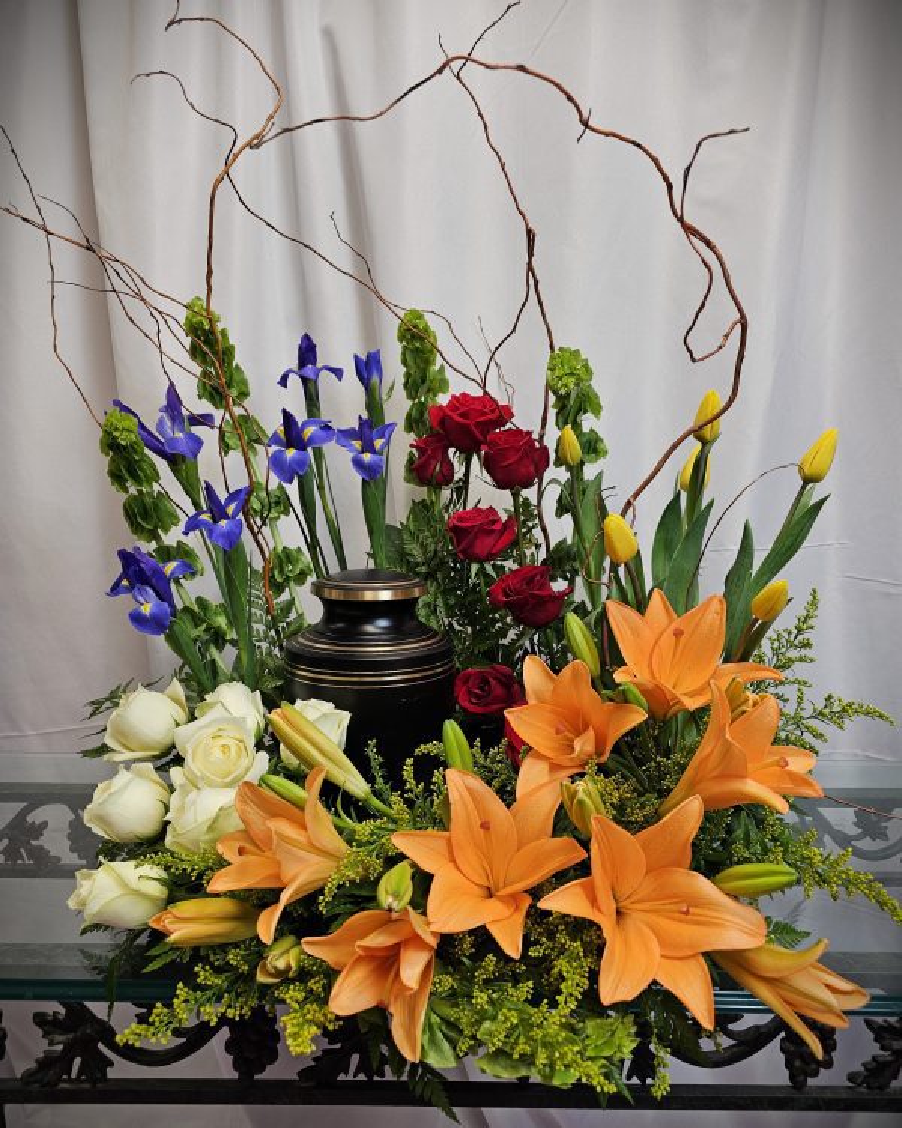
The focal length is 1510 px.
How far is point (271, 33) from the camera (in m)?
1.952
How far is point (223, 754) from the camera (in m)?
1.434
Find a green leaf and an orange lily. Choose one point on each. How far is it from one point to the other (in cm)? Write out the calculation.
Green leaf: pixel (738, 590), depth ~ 157.1 cm
Orange lily: pixel (656, 910), depth ~ 125.0 cm
Difference in the image plane ~ 28.9 cm
Depth difference = 157.1 - 125.0 = 32.1 cm
Straight-line distance = sqrt(difference in the image plane**2 + depth difference**2) = sqrt(28.9**2 + 32.1**2) = 43.2 cm
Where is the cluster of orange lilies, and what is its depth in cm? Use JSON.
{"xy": [525, 844], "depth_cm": 128.7}
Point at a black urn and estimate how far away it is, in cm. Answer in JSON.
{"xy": [375, 664], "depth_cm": 152.1}
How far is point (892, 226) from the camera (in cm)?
194.4
